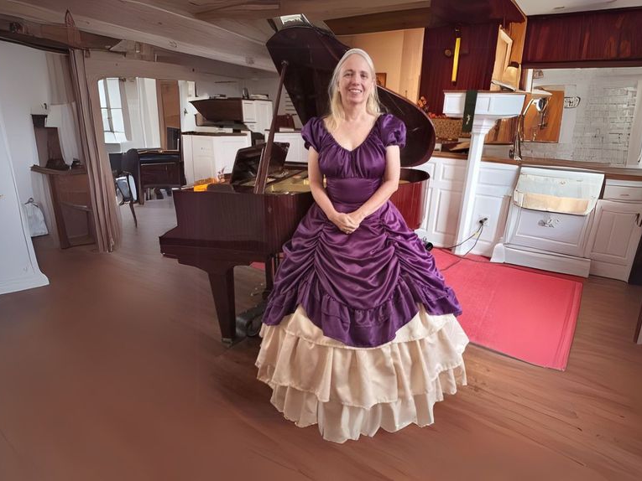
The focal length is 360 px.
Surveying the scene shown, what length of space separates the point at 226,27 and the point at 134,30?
1106 millimetres

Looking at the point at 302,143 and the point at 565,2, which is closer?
the point at 565,2

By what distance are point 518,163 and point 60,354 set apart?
3851mm

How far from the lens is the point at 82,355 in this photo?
219cm

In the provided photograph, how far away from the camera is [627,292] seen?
115 inches

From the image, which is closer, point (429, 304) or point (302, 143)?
point (429, 304)

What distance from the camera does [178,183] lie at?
5001mm

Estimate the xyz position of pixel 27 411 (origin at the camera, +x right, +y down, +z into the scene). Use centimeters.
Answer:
(-133, 78, 178)

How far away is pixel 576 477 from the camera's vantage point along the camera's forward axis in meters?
1.33

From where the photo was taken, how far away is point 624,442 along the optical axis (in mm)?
1471

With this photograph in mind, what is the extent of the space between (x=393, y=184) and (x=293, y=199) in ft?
1.61

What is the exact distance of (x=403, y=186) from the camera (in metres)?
2.12

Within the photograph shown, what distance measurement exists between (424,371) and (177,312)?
6.12 ft

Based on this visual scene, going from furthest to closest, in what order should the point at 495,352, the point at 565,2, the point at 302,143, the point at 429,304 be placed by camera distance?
1. the point at 302,143
2. the point at 565,2
3. the point at 495,352
4. the point at 429,304

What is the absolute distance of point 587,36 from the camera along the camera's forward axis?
3.37 meters

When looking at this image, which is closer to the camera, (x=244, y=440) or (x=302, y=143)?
(x=244, y=440)

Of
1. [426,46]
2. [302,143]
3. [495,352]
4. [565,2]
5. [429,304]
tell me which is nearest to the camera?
[429,304]

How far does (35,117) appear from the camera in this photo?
11.8ft

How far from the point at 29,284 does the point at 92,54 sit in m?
2.01

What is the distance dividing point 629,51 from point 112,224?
5.33 m

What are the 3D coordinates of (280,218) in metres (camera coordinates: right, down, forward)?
(-0.19, -0.11, 1.80)

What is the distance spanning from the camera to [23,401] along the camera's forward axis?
6.06ft

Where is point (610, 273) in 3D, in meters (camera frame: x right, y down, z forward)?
(2.73, 0.31, 3.17)
